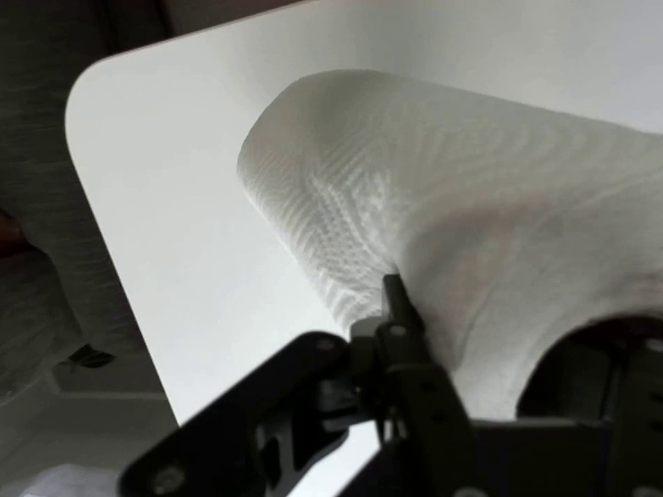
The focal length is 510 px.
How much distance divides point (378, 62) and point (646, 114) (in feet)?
0.619

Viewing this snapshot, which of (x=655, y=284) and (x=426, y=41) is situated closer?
(x=655, y=284)

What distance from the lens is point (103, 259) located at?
1.082 meters

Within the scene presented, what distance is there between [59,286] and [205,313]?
76.7cm

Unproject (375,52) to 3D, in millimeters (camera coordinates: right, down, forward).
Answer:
(33, -146, 378)

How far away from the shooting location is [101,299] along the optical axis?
112.1 cm

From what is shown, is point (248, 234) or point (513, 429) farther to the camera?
point (248, 234)

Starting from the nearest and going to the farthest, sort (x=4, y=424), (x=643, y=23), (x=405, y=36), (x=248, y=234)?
(x=643, y=23), (x=405, y=36), (x=248, y=234), (x=4, y=424)

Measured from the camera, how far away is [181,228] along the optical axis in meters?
0.507

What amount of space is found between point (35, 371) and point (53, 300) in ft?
0.499

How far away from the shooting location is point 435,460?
75 millimetres

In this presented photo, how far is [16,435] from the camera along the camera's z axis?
5.890ft

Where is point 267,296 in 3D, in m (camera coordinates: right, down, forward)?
(-0.063, 0.048, 0.504)

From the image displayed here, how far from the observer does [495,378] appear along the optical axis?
0.133 metres

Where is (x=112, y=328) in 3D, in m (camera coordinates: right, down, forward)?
(-0.491, 0.181, 1.153)

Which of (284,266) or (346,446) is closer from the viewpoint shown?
(284,266)

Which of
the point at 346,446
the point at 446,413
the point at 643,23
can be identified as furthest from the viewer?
the point at 346,446

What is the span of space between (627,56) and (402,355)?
0.313m

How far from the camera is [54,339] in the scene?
1.127 metres

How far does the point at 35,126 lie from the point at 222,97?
0.758 metres

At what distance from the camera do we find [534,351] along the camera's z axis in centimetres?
12.1

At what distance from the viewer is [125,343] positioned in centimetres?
116.9

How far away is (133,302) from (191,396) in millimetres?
131
